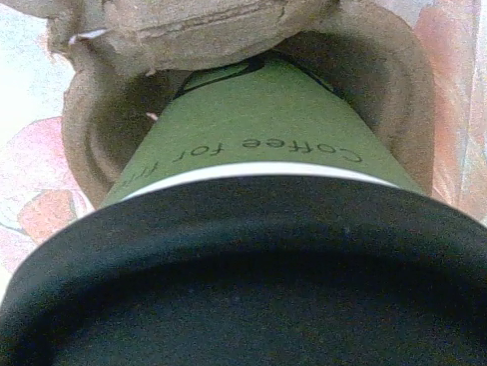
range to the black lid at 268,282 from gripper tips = 51 millimetres
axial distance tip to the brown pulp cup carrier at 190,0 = 44 millimetres
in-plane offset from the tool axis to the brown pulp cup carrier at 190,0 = 21 millimetres left, 70 millimetres up
